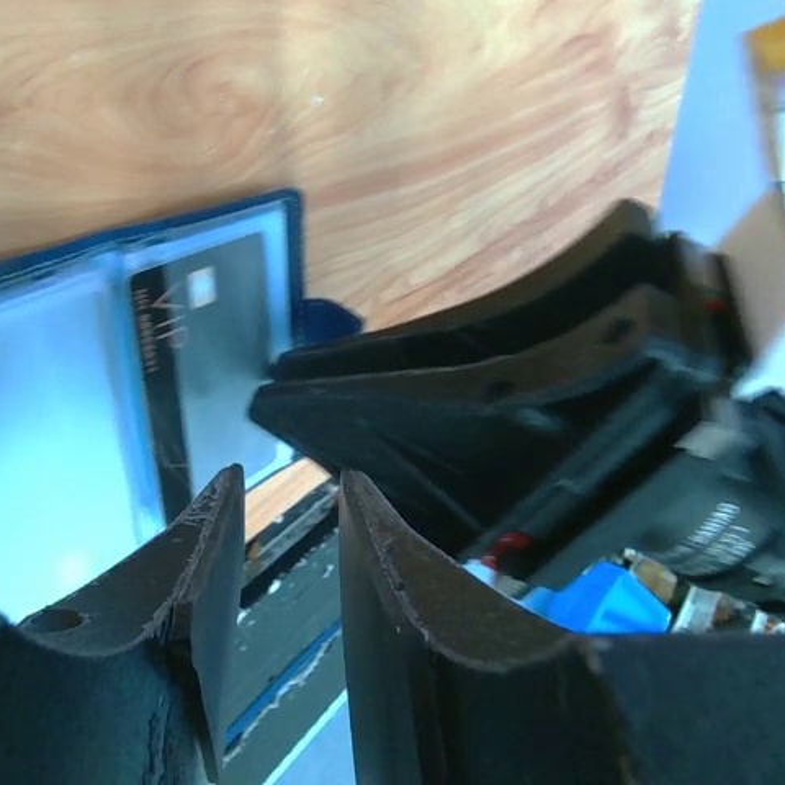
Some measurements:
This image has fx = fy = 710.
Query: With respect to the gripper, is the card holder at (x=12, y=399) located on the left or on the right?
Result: left
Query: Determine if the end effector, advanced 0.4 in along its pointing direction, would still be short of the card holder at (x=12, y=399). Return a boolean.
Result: true
